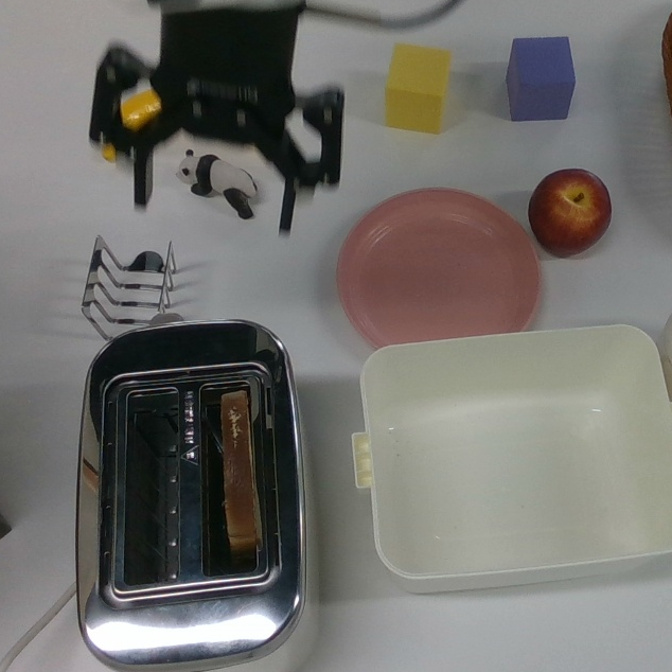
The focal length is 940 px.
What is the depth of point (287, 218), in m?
0.609
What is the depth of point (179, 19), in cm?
49.7
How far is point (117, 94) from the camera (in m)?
0.548
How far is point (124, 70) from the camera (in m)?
0.541
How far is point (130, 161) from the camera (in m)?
0.586
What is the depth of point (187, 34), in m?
0.500
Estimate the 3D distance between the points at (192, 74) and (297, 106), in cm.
6.9
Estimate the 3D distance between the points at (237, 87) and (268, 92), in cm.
3.2
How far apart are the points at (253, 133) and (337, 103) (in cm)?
5.2
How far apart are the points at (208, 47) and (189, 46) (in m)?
0.011
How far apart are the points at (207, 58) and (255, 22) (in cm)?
3.4
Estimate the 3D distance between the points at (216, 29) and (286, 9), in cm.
3.9
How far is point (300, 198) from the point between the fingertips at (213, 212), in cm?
6.2
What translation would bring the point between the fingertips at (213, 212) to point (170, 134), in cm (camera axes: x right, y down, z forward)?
-1.3, -3.9, -6.1
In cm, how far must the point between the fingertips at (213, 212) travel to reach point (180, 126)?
7.7
